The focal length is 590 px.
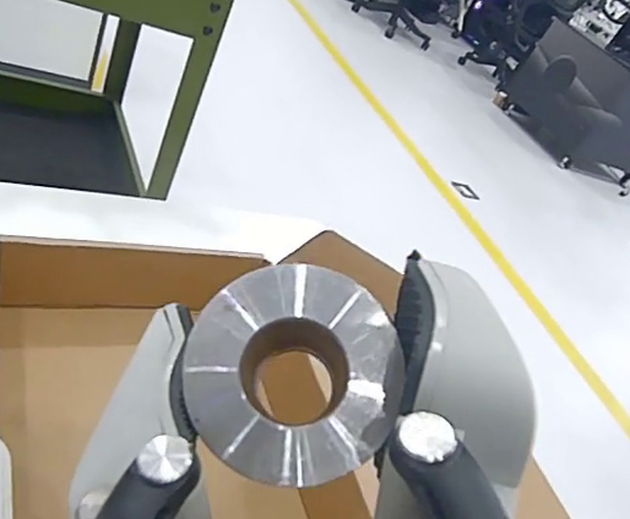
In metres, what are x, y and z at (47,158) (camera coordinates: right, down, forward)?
(-0.411, -0.153, 0.911)

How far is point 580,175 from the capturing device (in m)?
3.537

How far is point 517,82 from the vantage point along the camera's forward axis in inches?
148.56

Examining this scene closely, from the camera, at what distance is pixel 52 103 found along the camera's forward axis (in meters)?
1.000

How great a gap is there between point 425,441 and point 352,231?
72.44 inches

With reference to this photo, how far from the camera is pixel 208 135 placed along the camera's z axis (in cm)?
199.7

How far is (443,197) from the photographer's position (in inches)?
95.61

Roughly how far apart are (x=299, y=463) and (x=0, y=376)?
1.240 ft

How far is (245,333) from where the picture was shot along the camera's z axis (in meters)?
0.113

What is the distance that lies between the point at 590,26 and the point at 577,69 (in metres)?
0.487

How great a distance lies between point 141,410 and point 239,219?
1.849 feet

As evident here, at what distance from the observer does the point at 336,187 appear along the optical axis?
210.0cm

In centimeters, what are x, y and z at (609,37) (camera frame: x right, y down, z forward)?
(178.2, -134.9, 359.2)

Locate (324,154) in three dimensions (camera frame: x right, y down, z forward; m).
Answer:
(0.027, -0.388, 2.249)

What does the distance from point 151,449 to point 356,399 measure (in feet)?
0.124

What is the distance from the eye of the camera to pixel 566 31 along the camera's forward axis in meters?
3.496

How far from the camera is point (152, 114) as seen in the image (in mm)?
1987

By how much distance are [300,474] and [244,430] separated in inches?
0.50
